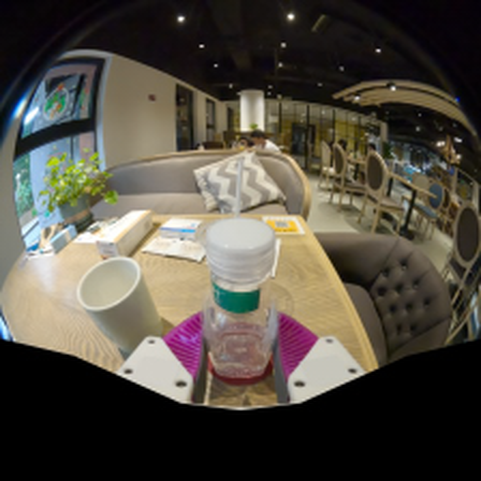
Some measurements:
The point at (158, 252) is 0.0 centimetres above the work surface.
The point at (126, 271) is 8.1 centimetres above the work surface.
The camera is 21.7 centimetres above the work surface.
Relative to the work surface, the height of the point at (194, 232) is 1.7 centimetres.
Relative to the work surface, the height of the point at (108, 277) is 7.9 centimetres.
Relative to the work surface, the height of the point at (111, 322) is 7.7 centimetres.
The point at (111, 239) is 5.0 centimetres above the work surface.
